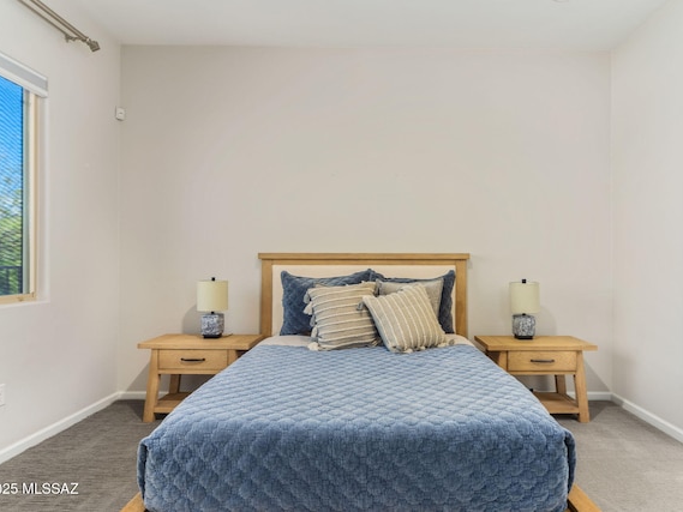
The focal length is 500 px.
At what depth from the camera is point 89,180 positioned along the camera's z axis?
11.9ft

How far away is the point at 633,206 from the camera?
11.7 feet

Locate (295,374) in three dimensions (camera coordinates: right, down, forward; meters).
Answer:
(-0.22, 0.57, 2.41)

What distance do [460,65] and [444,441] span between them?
124 inches

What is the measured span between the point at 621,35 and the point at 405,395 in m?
3.23

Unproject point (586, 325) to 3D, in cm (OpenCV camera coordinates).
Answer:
(192, 55, 387)

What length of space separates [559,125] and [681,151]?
1038 millimetres

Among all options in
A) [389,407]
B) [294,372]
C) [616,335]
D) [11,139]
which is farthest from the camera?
[616,335]

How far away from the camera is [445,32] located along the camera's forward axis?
363 centimetres

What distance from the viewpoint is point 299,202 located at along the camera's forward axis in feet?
13.0

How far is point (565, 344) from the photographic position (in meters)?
3.36

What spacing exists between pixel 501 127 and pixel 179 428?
3246mm

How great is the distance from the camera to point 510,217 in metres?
3.90

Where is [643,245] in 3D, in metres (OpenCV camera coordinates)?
(2.11, -0.08, 3.42)

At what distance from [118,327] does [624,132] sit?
13.6 ft

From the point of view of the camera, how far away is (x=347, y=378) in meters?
2.33

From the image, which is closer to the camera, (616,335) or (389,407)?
(389,407)

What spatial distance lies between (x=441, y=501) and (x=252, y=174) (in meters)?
2.92

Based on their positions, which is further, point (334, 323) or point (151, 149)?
point (151, 149)

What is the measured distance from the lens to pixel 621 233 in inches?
147

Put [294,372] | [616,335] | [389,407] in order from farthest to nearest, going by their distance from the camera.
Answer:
[616,335]
[294,372]
[389,407]

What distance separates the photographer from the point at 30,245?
10.2 ft

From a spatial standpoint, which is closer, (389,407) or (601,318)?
(389,407)
